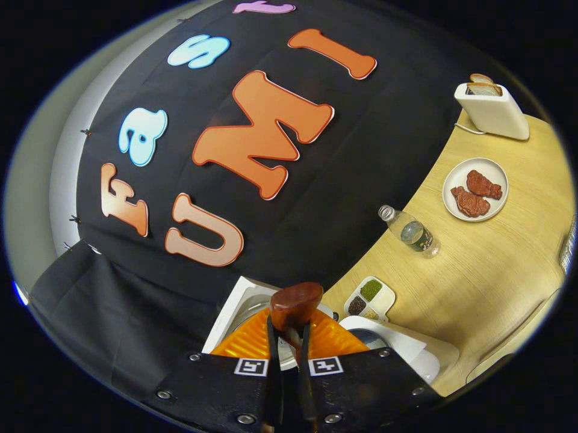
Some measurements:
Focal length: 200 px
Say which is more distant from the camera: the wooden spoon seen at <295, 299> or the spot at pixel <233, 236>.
the spot at pixel <233, 236>
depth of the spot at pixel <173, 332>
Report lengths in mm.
546 millimeters
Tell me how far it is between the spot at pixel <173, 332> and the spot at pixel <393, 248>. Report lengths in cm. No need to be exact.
92 centimeters
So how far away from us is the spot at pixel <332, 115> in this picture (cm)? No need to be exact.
48 centimeters
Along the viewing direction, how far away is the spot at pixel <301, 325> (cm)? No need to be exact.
10 centimeters
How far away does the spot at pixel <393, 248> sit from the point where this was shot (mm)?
524 millimeters
